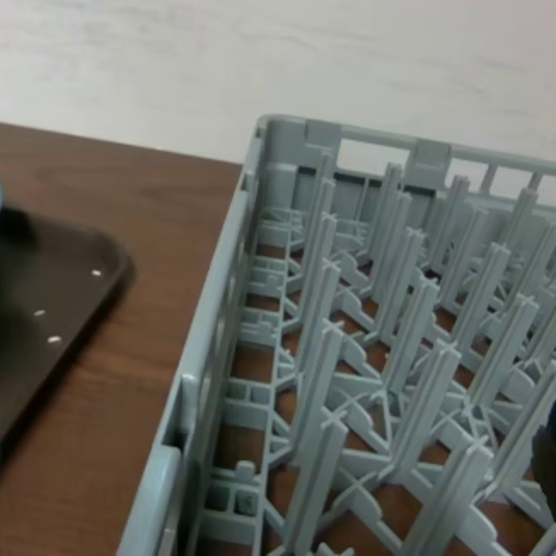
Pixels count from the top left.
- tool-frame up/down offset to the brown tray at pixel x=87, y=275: down by 4 inches
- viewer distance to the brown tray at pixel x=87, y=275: 16 inches
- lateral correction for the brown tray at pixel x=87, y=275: left by 5 inches
